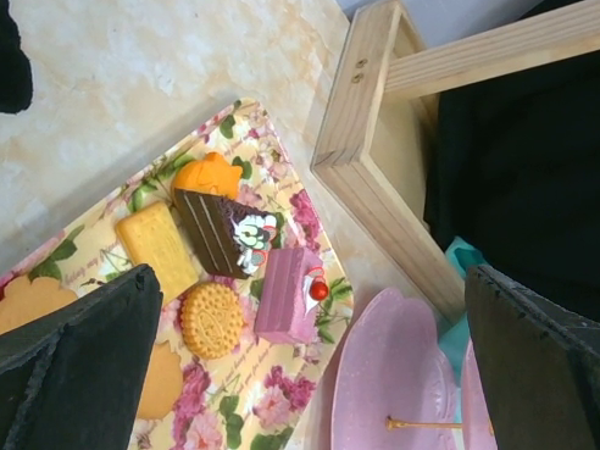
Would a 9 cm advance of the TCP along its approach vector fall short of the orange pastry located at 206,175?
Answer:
Yes.
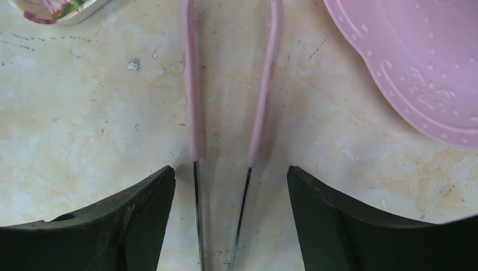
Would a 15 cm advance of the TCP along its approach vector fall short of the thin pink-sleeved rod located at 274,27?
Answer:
No.
